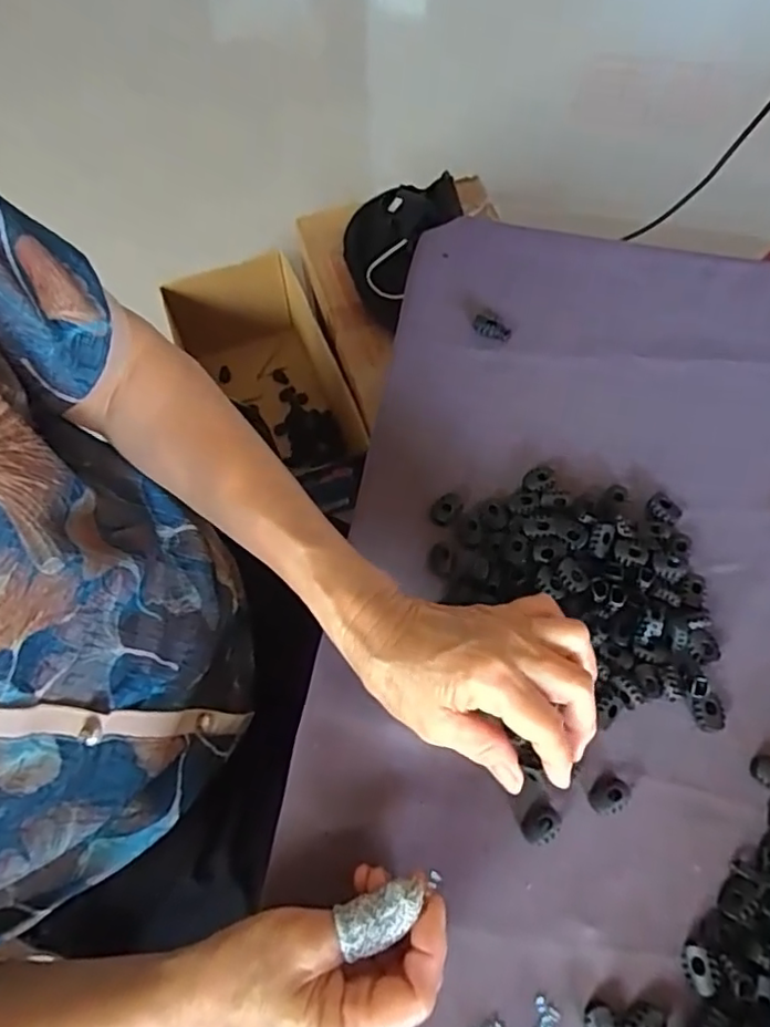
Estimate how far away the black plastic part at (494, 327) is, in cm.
49.3
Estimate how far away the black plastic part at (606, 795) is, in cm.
36.9
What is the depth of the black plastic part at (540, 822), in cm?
36.2
